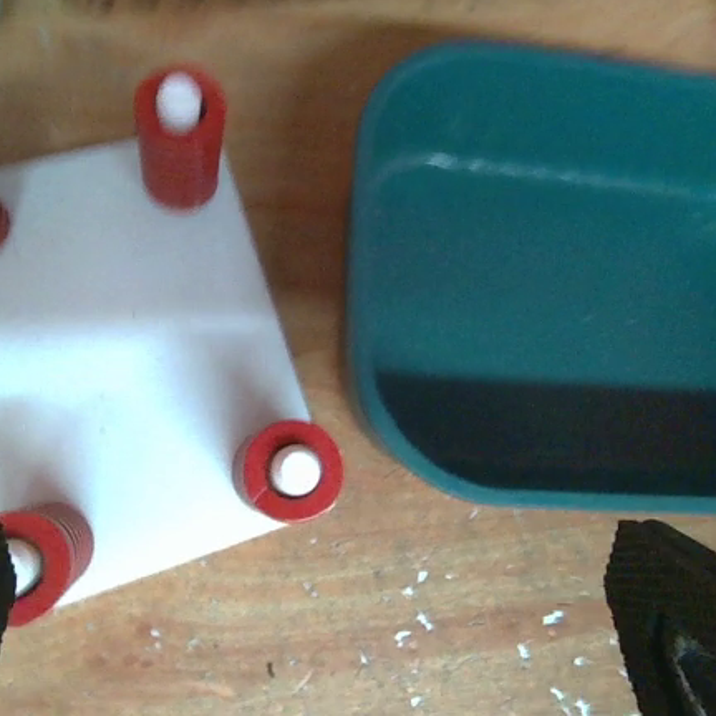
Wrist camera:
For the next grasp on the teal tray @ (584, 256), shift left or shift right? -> right
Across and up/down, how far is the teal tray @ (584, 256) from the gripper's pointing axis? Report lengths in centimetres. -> 12.5 to the right, 2.6 down
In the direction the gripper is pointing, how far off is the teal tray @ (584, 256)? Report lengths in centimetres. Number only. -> 20.8
